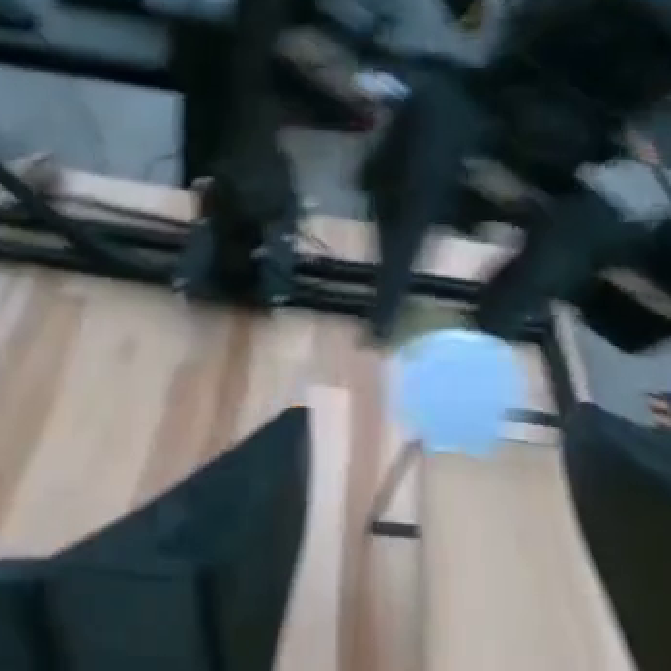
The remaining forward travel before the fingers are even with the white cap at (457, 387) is 3cm.
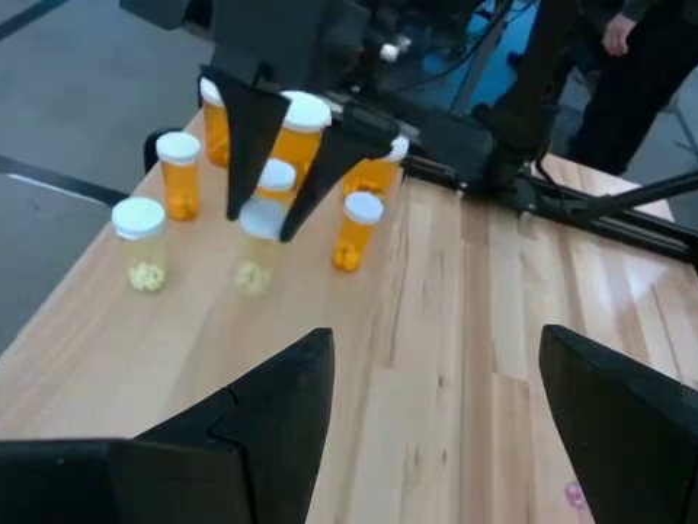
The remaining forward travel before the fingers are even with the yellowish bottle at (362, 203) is 22cm.
